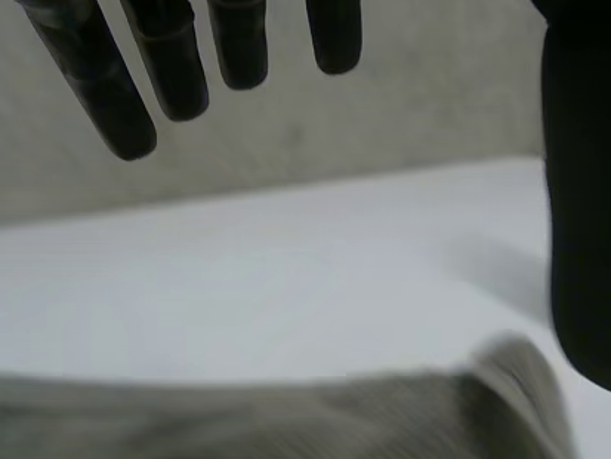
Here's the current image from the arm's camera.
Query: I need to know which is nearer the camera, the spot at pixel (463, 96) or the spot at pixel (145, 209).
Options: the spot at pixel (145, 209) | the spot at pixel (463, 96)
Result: the spot at pixel (145, 209)
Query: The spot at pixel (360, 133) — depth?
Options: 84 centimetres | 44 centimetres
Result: 84 centimetres
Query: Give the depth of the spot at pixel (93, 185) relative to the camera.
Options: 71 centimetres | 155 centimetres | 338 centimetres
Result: 71 centimetres
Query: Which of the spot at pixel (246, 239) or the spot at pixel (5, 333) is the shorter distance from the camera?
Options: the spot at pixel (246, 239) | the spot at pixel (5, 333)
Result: the spot at pixel (5, 333)
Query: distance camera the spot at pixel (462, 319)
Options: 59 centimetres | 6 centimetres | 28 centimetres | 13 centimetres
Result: 59 centimetres
